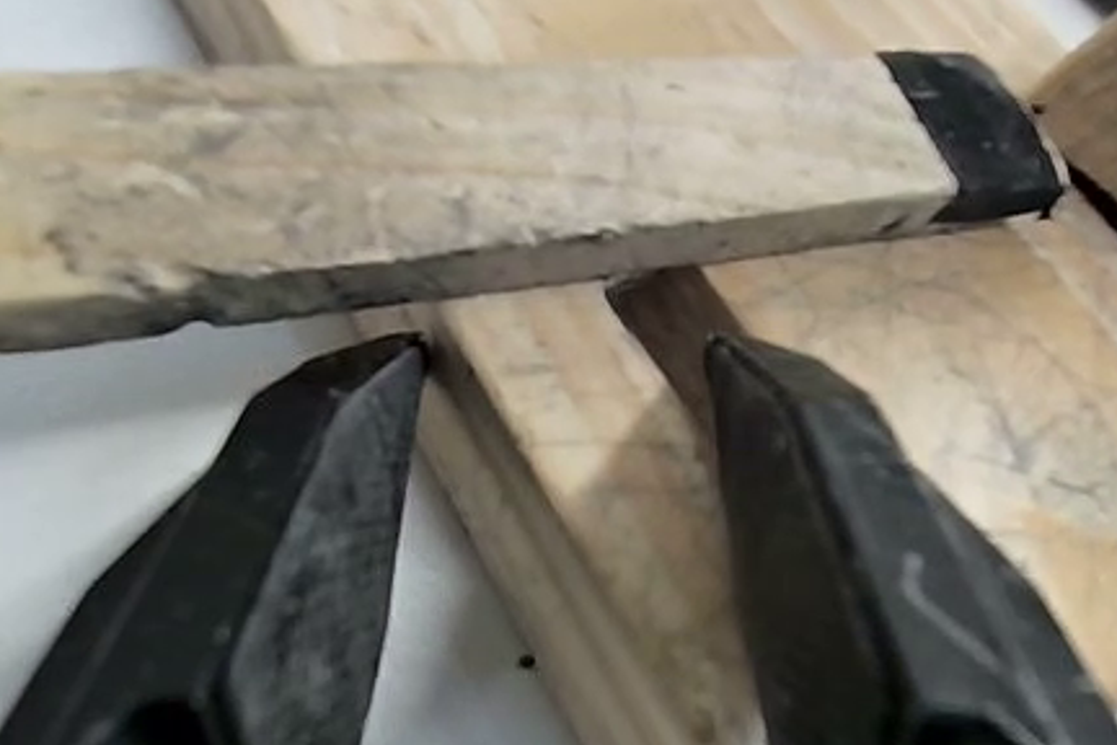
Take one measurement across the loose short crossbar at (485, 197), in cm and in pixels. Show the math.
True size ≈ 2.9 cm
Opposite edges: (481, 67), (488, 294)
Apparent size = sqrt((488 - 481)^2 + (294 - 67)^2) = 227 px
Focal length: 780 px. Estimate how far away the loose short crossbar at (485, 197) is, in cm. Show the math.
Distance = focal length * true size / apparent size = 780 * 2.9 / 227 = 10.0 cm
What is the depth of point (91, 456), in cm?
9.9
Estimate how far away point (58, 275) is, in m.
0.074
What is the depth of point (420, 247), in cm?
8.9
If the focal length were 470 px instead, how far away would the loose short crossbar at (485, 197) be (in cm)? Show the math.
Distance = focal length * true size / apparent size = 470 * 2.9 / 227 = 6.0 cm
